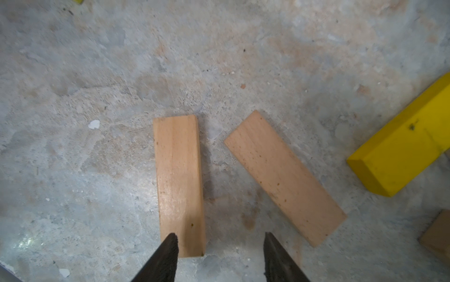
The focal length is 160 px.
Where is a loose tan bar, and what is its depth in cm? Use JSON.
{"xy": [179, 182], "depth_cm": 10.8}
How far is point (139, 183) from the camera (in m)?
0.123
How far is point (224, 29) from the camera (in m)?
0.122
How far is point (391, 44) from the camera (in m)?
0.118
